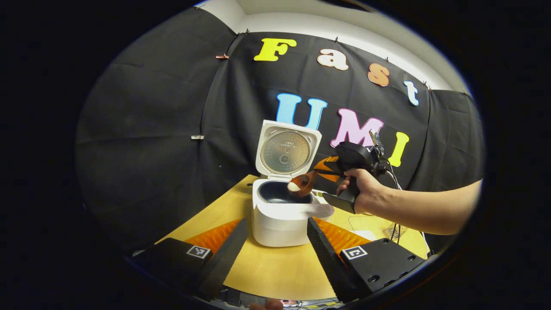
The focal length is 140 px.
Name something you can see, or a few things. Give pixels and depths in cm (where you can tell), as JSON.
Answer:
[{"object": "dark inner pot", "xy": [277, 197], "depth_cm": 60.4}, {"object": "yellow table", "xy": [275, 271]}, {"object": "rice cooker", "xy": [282, 215], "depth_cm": 31.4}, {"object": "little white rice", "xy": [294, 186]}]

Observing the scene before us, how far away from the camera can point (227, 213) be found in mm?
507

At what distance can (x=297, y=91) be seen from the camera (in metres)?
0.794

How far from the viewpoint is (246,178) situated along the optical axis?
91.6 cm

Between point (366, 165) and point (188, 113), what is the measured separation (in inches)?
36.53

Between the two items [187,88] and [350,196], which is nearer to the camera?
[350,196]

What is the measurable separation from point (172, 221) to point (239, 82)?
1215 millimetres

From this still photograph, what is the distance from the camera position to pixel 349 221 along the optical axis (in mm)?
540

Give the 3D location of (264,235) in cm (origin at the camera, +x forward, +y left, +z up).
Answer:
(34.2, 3.5, -25.6)

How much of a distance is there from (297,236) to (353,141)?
0.760 metres

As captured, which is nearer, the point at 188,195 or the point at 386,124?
the point at 386,124

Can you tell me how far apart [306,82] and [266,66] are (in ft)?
1.008

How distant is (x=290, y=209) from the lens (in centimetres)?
34.2

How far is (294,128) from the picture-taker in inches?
19.04

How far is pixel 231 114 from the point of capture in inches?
34.74

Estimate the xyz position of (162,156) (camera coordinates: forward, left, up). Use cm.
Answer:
(58.3, 64.5, 0.8)

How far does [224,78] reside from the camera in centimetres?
80.0

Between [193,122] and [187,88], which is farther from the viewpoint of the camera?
[193,122]
